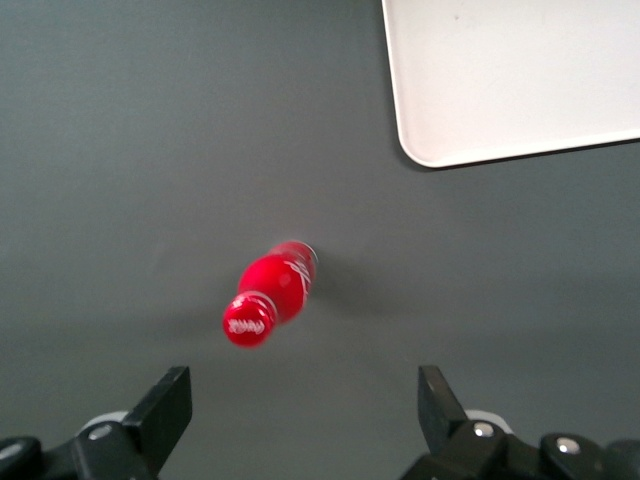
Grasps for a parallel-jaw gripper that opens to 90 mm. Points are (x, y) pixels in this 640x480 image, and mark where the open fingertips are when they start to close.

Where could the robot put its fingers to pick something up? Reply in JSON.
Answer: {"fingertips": [[223, 276], [301, 332]]}

